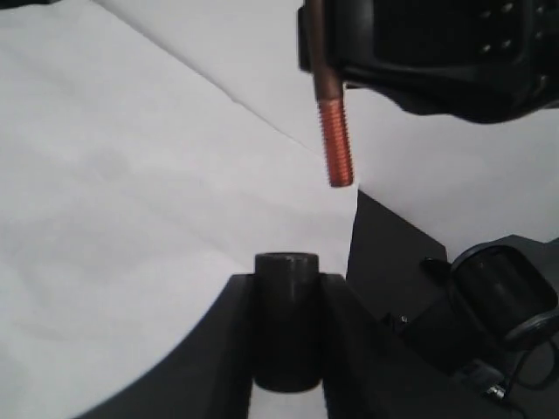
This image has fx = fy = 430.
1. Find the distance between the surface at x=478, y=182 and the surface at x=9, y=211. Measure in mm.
621
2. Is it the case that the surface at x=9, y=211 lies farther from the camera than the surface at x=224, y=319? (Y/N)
Y
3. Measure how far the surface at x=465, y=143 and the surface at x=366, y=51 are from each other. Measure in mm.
576
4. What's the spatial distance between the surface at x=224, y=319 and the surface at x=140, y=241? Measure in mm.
356
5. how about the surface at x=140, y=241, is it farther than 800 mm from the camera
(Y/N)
N
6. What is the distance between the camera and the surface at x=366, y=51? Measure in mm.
137
